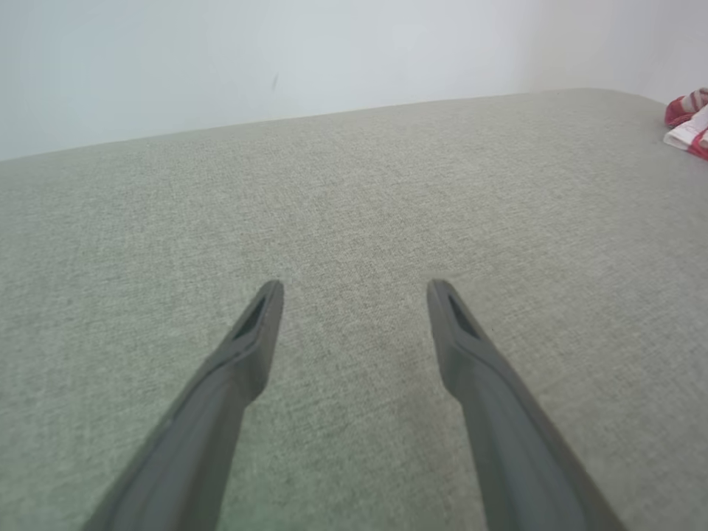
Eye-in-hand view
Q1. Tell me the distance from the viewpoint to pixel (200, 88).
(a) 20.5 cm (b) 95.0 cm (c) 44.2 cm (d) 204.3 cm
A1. c

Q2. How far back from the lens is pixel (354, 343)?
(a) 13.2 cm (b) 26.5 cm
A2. a

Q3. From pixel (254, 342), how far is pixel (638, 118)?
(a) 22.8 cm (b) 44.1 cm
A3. b

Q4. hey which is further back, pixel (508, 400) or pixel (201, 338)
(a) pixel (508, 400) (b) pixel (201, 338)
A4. b

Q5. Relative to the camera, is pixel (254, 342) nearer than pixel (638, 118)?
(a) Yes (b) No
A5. a

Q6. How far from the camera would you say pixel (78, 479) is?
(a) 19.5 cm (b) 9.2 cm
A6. b

